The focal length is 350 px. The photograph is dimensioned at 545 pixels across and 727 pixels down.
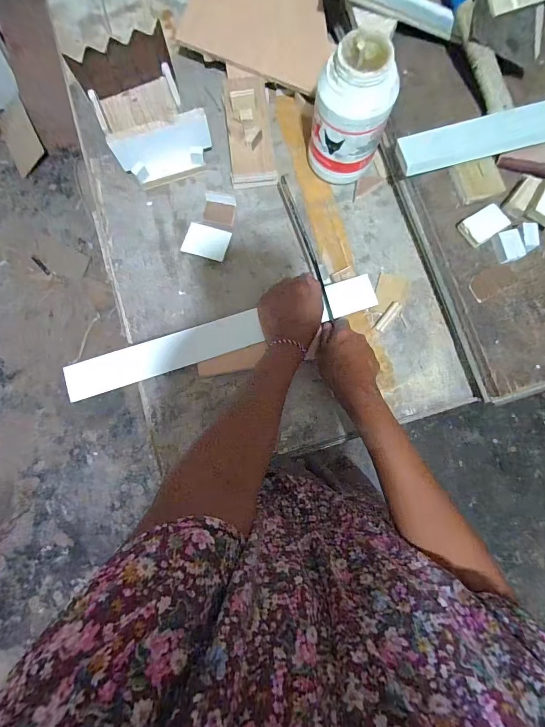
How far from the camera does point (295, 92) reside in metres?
0.55

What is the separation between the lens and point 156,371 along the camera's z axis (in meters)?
0.45

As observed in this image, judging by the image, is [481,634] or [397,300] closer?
[481,634]

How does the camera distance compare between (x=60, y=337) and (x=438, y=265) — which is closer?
(x=438, y=265)

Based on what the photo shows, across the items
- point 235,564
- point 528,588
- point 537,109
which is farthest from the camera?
point 528,588

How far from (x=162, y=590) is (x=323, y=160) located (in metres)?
0.53

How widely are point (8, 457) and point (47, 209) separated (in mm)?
1051

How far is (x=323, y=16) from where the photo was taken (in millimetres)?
538

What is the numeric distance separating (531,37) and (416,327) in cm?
44.4

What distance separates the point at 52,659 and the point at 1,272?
1749mm

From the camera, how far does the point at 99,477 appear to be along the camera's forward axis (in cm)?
133.3

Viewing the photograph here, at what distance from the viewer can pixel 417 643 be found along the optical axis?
0.22 metres

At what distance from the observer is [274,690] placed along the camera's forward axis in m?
0.18

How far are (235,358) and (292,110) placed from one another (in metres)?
0.42

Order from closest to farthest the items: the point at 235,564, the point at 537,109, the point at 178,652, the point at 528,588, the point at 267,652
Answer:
the point at 178,652 → the point at 267,652 → the point at 235,564 → the point at 537,109 → the point at 528,588

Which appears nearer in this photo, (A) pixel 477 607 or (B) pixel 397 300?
(A) pixel 477 607

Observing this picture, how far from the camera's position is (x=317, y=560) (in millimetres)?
290

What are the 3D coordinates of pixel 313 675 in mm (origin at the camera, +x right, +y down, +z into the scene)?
(23, 175, 196)

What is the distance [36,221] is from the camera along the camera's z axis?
56.89 inches

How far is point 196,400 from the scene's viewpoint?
19.35 inches

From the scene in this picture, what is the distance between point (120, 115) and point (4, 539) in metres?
1.54

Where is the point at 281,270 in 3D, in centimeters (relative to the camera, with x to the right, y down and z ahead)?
(1.4, -13.8, 51.7)

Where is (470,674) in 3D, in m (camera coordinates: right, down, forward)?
(0.112, 0.175, 0.198)
